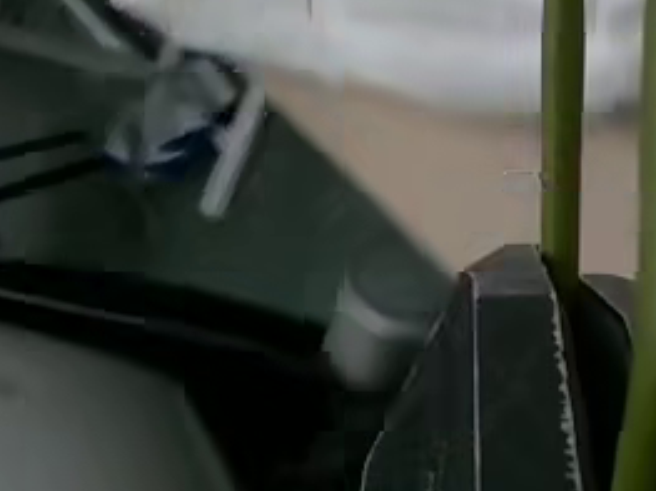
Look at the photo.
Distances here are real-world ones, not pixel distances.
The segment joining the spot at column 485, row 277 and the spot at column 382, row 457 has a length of 1.9 cm.
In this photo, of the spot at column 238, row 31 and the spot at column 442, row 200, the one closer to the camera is the spot at column 442, row 200.
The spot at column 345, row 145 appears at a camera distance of 30.2 cm.
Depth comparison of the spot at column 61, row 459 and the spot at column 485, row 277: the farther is the spot at column 61, row 459.
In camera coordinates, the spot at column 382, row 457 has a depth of 6.8 cm.
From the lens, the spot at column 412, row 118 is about 27.8 cm away.
